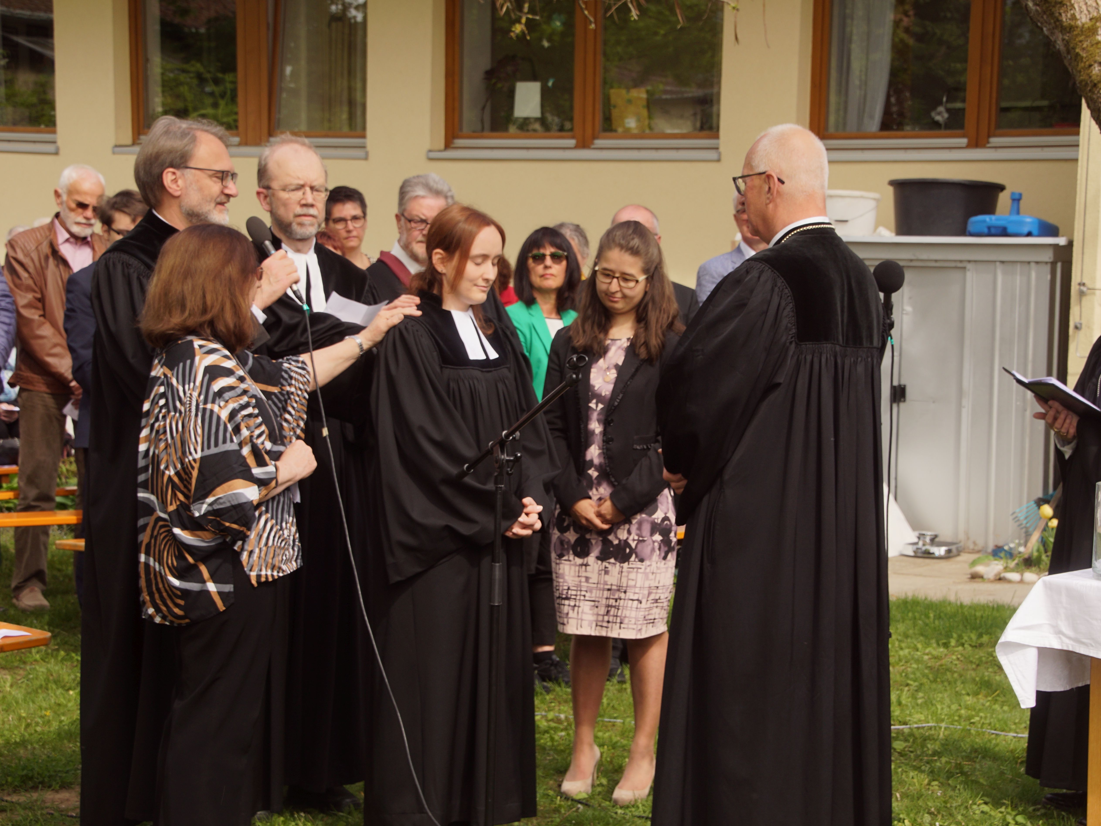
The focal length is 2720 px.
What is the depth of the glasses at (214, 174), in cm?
677.0
